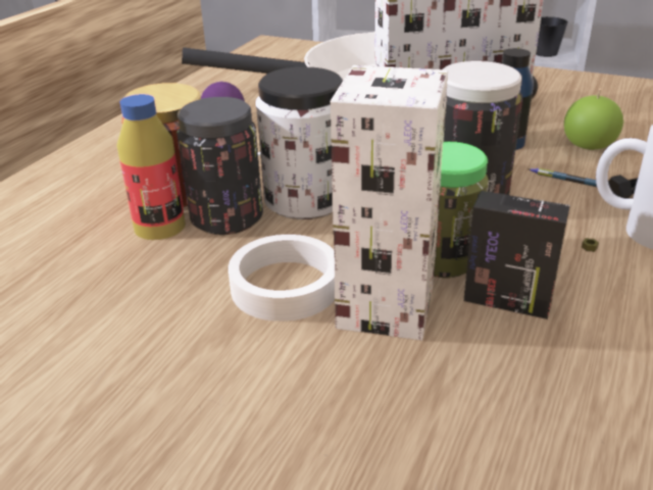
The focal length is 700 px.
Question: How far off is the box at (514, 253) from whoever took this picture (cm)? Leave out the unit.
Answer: 53.8

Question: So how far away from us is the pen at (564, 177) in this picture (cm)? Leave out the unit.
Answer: 74.9

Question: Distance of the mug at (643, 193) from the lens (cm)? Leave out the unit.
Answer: 62.8

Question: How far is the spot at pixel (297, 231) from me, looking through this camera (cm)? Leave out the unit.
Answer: 68.0

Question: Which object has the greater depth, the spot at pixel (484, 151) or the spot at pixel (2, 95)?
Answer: spot at pixel (2, 95)

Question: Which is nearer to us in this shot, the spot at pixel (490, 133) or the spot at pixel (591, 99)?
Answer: spot at pixel (490, 133)

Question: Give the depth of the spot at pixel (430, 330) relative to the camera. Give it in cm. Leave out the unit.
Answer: 55.0

